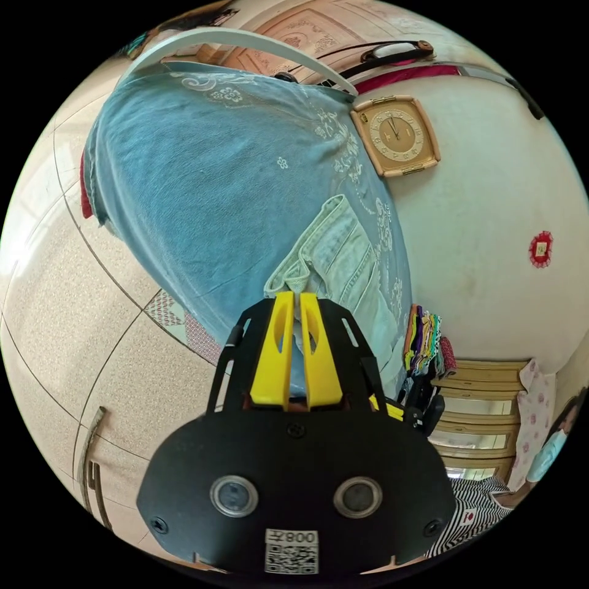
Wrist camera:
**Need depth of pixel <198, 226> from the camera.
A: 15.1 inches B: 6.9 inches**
B

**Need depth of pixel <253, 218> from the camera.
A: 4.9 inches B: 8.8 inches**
B

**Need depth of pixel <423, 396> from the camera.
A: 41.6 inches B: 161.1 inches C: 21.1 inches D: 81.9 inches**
A

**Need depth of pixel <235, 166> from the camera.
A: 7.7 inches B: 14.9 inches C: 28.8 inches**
A

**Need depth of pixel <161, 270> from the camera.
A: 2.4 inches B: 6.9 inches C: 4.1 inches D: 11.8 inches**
B

